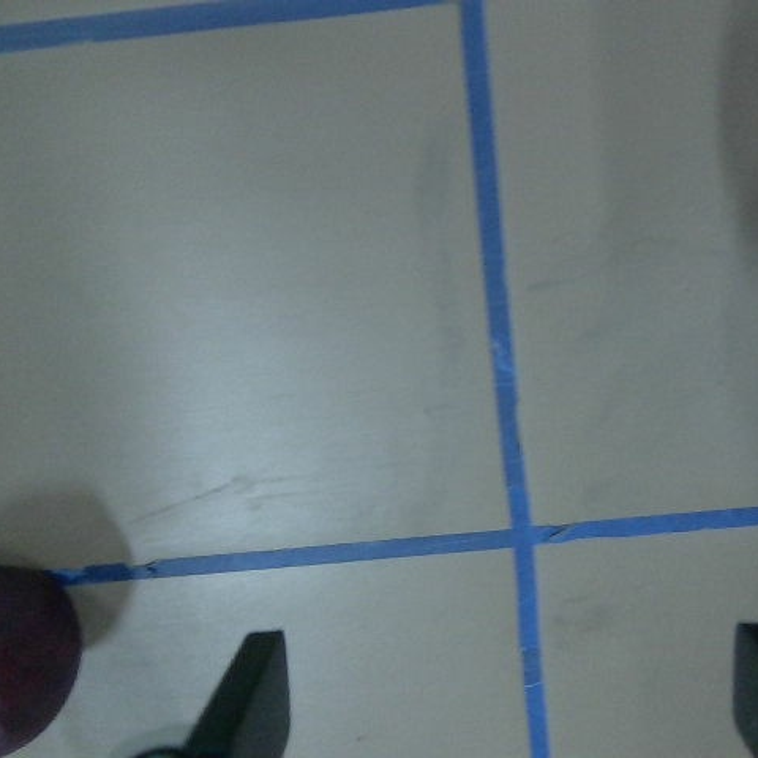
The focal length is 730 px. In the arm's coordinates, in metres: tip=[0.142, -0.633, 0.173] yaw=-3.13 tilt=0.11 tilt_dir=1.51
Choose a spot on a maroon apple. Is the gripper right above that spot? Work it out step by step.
Maroon apple: pixel (11, 627)
Spot straight below the gripper: (481, 420)
Offset right in the image: about -0.203 m
Offset up in the image: about -0.076 m
Image right, in the arm's axes = (cos(yaw), sin(yaw)) = (cos(-3.13), sin(-3.13)) = (-1.000, -0.012)
Image up, in the arm's axes = (-sin(yaw), cos(yaw)) = (0.012, -1.000)
Move = offset right * image right + offset up * image up = -0.203 * (-1.000, -0.012) + (-0.076) * (0.012, -1.000) = (0.202, 0.078) m
Target = tip + move = (0.142, -0.633) + (0.202, 0.078) = (0.344, -0.555) m
Length of the move = sqrt(0.202^2 + 0.078^2) = 0.217 m
Lined up (within 0.02 m)? 0.217 >= 0.02, so no
